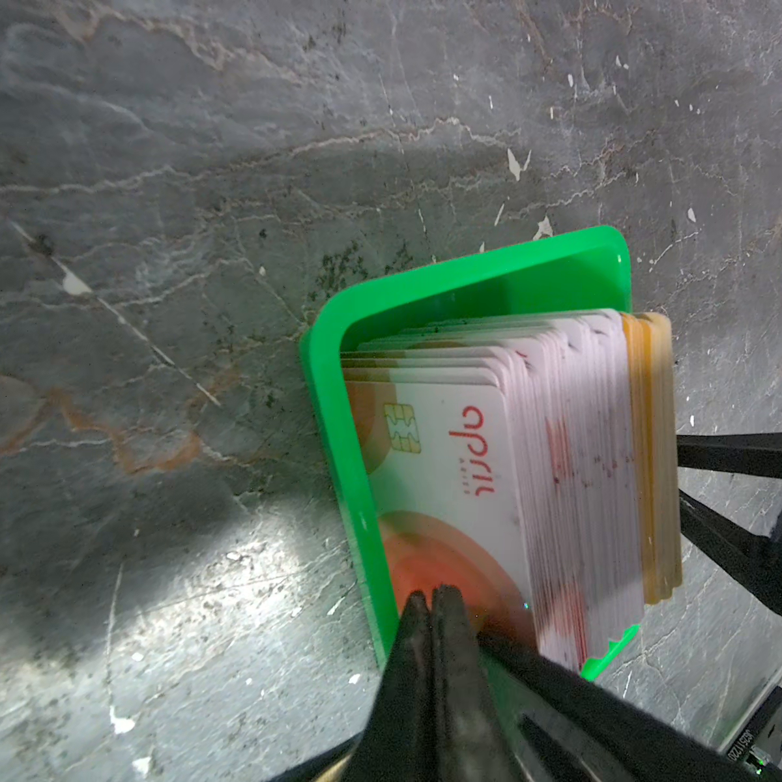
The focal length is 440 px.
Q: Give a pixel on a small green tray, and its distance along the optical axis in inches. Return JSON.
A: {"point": [338, 339], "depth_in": 3.1}
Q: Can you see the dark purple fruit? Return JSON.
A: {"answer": false}
